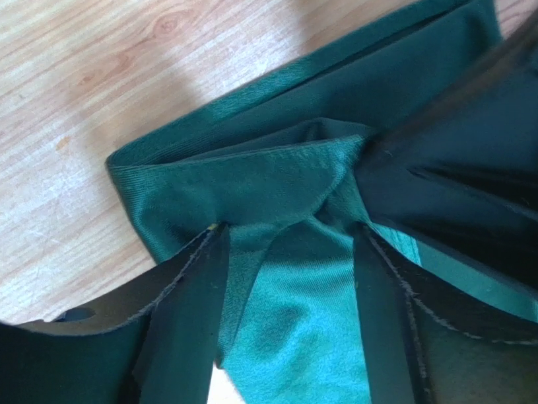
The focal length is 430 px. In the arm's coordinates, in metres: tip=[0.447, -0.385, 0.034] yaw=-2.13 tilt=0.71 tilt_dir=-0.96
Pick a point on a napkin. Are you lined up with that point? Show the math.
Napkin: at (291, 178)
Going straight down, the gripper lands at: (288, 233)
Offset right in the image ≈ -0.002 m
Offset up in the image ≈ 0.022 m
Image right, in the arm's axes = (cos(yaw), sin(yaw)) = (cos(-2.13), sin(-2.13)) = (-0.531, -0.848)
Image up, in the arm's axes = (-sin(yaw), cos(yaw)) = (0.848, -0.531)
Move = offset right × image right + offset up × image up = -0.002 × (-0.531, -0.848) + 0.022 × (0.848, -0.531) = (0.020, -0.010) m
Goal = tip + move = (0.447, -0.385) + (0.020, -0.010) = (0.467, -0.395) m
Distance to move = √(0.020² + (-0.010)²) = 0.022 m
Lined up (within 0.02 m)? 0.022 ≥ 0.02, so no
